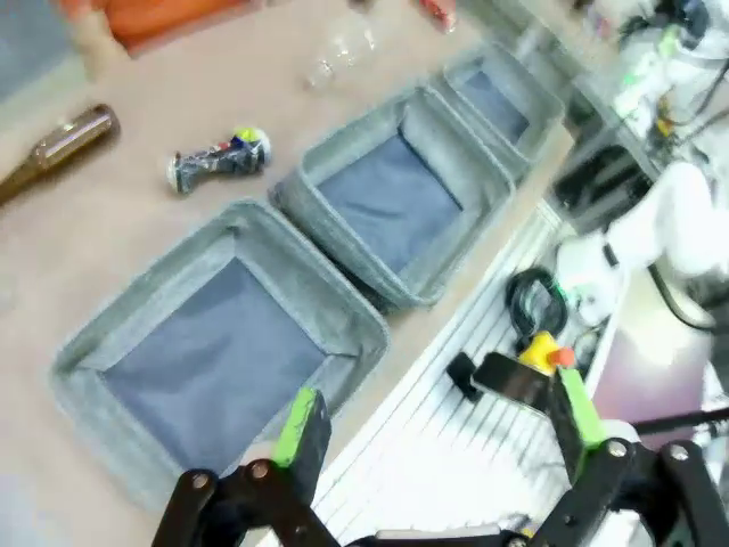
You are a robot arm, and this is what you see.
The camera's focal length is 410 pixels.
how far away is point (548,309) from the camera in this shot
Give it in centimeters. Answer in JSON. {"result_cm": 83.0}
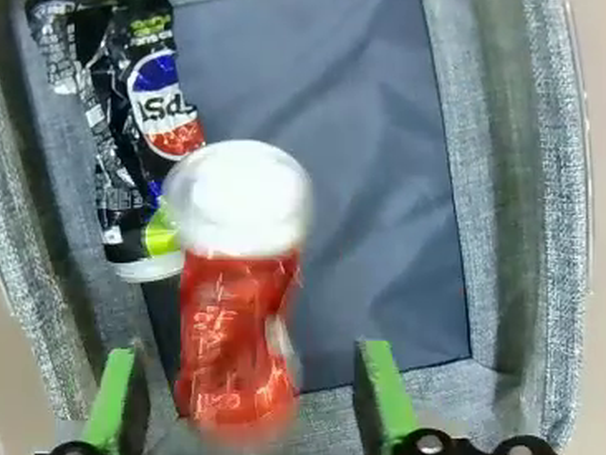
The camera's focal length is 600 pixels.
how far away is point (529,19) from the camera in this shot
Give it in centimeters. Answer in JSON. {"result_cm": 21.7}
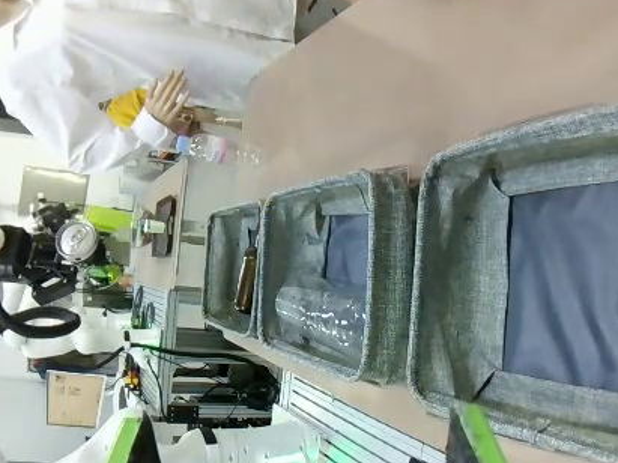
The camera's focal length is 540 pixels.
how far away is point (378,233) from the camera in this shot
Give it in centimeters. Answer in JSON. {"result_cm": 52.9}
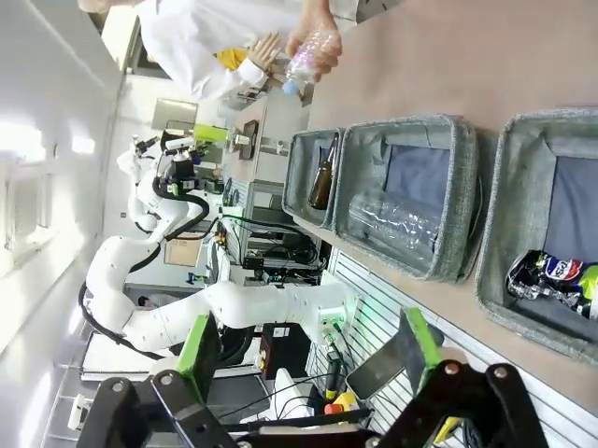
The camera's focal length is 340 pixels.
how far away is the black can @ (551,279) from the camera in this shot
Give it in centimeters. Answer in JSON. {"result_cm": 27.6}
